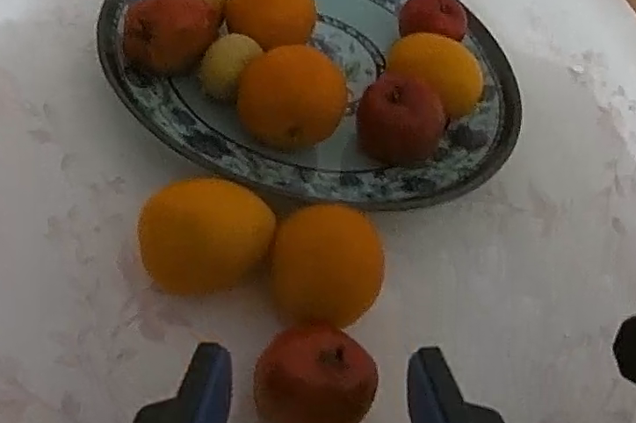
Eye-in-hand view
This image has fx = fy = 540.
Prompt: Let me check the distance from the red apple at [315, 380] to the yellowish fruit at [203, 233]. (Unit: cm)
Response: ~4.6 cm

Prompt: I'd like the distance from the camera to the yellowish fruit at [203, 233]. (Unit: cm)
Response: ~13.5 cm

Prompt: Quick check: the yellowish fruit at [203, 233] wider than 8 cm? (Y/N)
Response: N

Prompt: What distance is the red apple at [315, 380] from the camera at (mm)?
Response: ~120 mm

